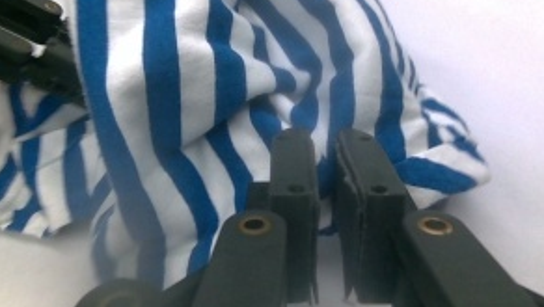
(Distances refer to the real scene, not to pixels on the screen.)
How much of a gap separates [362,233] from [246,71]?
0.067 meters

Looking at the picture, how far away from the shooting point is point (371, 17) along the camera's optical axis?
143mm

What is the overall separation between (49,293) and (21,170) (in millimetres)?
63

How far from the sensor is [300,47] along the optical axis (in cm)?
15.1

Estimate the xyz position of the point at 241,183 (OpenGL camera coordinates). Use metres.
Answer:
(-0.009, -0.009, -0.125)

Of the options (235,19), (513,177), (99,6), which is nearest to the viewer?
(99,6)

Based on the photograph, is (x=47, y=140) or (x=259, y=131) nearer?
(x=259, y=131)

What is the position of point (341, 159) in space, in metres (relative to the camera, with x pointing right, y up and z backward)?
(0.016, -0.001, -0.095)

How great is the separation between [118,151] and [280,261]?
6.6cm

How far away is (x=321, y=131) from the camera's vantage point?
0.133 meters

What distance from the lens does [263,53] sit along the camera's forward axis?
0.146 m

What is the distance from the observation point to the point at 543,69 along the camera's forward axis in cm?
20.5

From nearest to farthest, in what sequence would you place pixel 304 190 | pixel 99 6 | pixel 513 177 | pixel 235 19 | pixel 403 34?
pixel 304 190 < pixel 99 6 < pixel 235 19 < pixel 513 177 < pixel 403 34

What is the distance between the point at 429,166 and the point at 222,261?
0.089m

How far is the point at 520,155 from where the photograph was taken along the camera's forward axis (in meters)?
0.174

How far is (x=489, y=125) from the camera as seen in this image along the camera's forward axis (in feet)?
0.610

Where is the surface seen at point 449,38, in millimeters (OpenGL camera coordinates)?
(104, 67, -228)

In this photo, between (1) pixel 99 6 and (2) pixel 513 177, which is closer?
(1) pixel 99 6

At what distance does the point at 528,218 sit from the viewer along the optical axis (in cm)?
15.6

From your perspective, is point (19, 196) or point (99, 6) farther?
point (19, 196)

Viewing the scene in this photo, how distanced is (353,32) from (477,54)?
11.6 cm

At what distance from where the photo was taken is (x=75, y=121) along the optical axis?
201 millimetres
